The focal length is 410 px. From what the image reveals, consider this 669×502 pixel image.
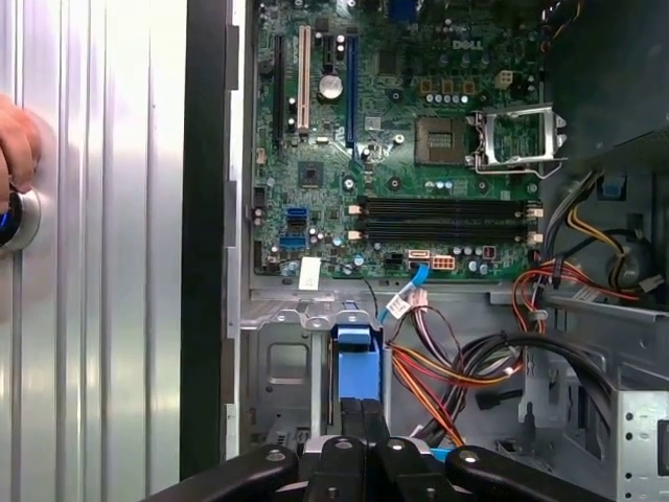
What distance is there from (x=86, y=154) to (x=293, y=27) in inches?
8.45

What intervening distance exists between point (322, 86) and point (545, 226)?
0.228m

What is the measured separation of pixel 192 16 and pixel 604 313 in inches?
11.59

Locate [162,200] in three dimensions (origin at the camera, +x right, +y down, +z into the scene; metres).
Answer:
(-0.153, -0.050, 0.367)

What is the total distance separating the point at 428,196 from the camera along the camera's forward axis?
35.4cm

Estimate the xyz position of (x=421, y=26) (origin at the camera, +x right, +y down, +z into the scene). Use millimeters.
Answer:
(75, -198, 353)

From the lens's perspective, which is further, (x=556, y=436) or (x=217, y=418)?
(x=556, y=436)

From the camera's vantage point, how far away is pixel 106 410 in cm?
36.7

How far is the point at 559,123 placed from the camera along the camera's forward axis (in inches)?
12.94

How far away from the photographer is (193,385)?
19.4 cm

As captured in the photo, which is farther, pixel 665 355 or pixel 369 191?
pixel 369 191

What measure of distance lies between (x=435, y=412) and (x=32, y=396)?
1.147 feet

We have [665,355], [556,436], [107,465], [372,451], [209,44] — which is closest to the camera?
[372,451]

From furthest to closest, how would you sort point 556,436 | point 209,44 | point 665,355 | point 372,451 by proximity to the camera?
point 556,436 → point 665,355 → point 209,44 → point 372,451

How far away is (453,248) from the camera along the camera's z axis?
0.343 metres

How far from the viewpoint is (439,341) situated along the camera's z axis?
36.0 cm

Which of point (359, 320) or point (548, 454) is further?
point (548, 454)

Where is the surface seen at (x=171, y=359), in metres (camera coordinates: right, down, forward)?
(-0.145, 0.092, 0.367)

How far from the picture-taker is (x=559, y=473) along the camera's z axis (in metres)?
0.321

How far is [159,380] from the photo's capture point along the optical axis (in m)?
0.367

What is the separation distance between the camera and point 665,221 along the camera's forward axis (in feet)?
1.157

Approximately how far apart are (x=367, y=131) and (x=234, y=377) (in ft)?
0.778

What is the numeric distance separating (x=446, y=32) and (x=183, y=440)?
361 mm
